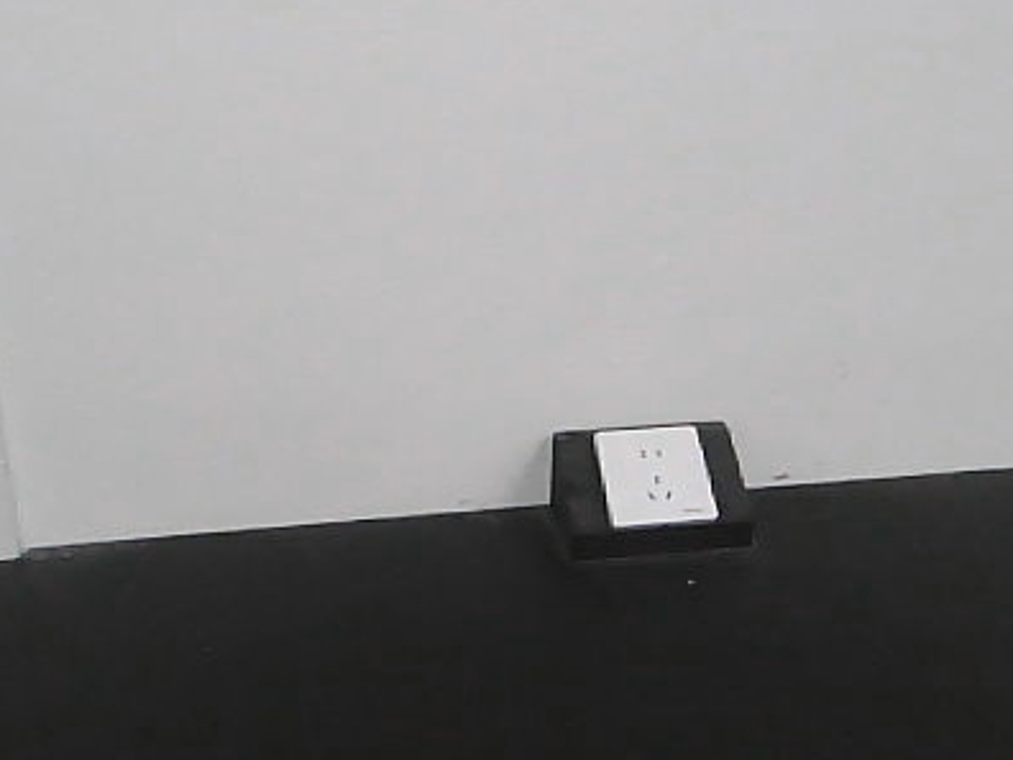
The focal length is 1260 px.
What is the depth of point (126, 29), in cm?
85.1
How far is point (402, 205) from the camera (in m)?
0.93
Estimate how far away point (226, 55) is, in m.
0.86
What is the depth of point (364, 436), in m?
1.00
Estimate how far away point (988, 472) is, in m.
1.11
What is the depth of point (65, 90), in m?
0.86
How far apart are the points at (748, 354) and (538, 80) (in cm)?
28.3
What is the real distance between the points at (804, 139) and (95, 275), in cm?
53.9
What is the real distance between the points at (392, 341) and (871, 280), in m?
0.39
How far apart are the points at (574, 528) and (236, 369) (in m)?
0.29
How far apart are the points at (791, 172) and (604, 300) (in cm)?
17.3
